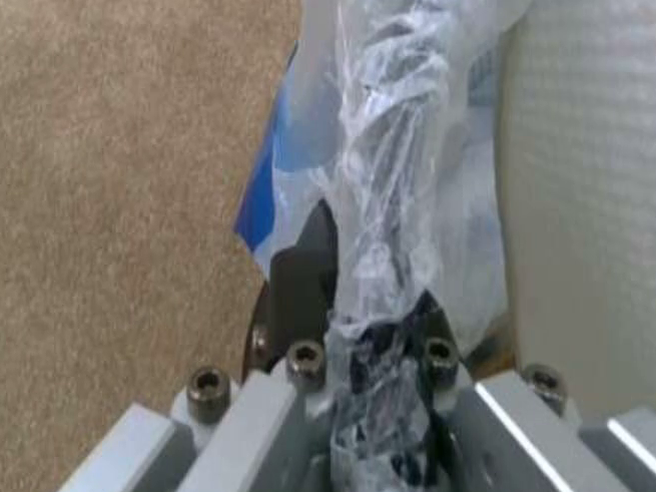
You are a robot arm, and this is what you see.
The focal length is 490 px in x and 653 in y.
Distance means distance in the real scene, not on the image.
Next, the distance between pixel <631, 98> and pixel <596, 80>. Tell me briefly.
The distance is about 1.0 centimeters.
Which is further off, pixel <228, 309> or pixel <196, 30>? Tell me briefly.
Farther: pixel <196, 30>
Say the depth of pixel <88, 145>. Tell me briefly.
It's 39.1 centimeters away.
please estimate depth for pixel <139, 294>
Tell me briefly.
Roughly 36.2 centimeters from the viewpoint.
